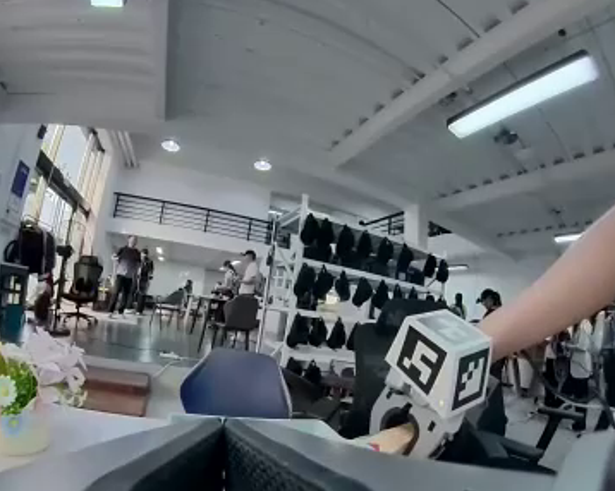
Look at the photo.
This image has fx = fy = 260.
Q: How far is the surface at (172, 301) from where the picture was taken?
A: roughly 3.91 m
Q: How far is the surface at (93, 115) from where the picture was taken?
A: roughly 1.90 m
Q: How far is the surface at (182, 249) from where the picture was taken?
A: roughly 4.58 m
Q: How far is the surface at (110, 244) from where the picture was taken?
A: roughly 4.02 m
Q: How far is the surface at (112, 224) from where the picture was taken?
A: roughly 3.89 m
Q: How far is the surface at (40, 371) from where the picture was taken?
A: roughly 0.19 m
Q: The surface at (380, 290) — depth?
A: roughly 2.54 m
